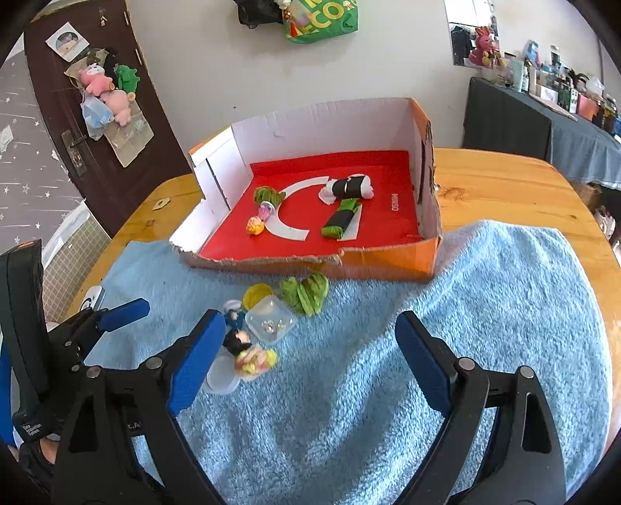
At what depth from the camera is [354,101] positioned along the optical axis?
271 millimetres

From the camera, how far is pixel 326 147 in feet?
1.086

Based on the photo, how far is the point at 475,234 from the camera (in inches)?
7.29

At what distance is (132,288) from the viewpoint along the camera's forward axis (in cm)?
28.2

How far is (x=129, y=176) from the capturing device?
103.7 centimetres

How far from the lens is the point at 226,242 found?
11.27 inches

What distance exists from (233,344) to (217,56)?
1.433m

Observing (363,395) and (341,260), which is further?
(341,260)

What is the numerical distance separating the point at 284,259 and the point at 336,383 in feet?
0.321

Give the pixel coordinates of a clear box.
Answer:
(269, 324)

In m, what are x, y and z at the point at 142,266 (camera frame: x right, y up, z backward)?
(-0.261, -0.029, -0.311)

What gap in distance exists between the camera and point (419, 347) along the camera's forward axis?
81mm

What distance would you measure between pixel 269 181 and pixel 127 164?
120.6 centimetres

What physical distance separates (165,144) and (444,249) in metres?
1.686

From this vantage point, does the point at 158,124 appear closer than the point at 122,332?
No

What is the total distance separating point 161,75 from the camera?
101.0 cm

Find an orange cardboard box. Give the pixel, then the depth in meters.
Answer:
(388, 262), 0.169 meters

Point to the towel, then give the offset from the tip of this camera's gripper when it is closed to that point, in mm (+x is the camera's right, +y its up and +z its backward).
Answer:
(484, 310), offset (143, -15, -23)

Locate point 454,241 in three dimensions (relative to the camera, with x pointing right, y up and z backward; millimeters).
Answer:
(139, 6, -199)

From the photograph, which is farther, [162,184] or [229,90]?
[229,90]
